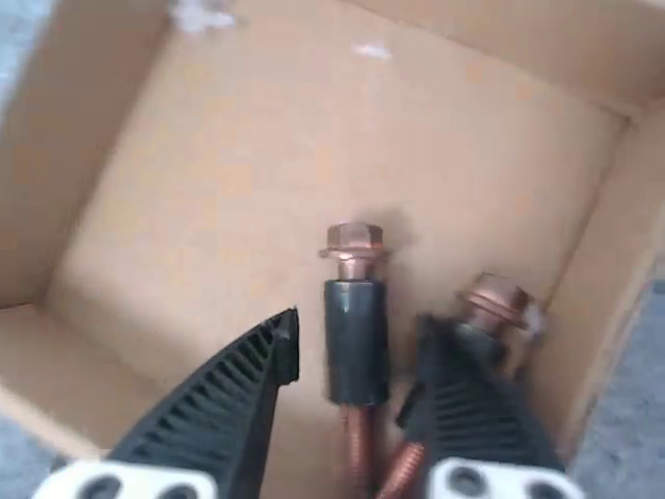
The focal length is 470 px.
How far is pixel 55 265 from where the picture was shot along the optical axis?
162mm

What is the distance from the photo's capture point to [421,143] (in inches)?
5.96

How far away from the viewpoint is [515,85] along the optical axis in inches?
5.85

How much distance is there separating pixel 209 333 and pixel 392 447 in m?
0.068

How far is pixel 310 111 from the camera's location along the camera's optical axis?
6.21 inches

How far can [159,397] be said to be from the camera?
14.7cm

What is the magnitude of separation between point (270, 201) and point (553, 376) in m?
0.098

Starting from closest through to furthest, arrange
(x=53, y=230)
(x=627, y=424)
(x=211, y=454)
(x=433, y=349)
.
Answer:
(x=211, y=454), (x=433, y=349), (x=627, y=424), (x=53, y=230)

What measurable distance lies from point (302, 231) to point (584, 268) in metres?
0.083

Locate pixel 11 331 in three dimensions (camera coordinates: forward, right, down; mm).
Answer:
(143, -101, 25)

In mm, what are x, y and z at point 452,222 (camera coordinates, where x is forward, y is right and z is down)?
(147, 34, -9)

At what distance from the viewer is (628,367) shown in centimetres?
13.5

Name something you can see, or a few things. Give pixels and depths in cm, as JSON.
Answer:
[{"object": "cardboard box", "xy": [188, 187], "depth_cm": 16.1}]

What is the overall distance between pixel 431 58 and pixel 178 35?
0.089 m

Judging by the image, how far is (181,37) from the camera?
16.7cm

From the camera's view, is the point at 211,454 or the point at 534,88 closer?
the point at 211,454

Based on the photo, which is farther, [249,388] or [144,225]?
[144,225]

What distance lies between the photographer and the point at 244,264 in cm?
15.5
